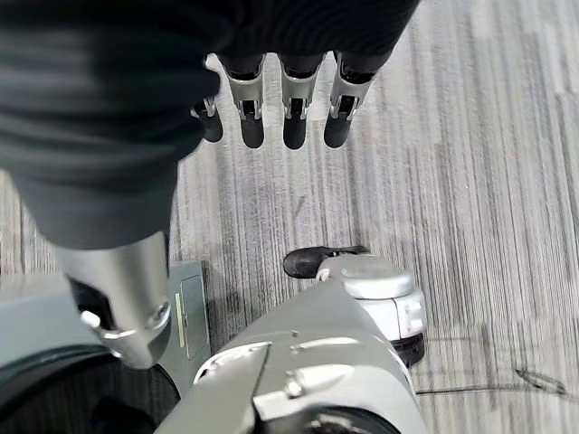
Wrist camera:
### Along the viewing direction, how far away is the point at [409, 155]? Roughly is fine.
24 in

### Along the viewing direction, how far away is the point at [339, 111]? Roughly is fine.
6 in

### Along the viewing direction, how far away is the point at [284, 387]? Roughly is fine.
4 in

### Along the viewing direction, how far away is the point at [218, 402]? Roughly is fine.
4 in

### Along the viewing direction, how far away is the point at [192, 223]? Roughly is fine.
25 in

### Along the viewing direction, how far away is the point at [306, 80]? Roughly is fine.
6 in

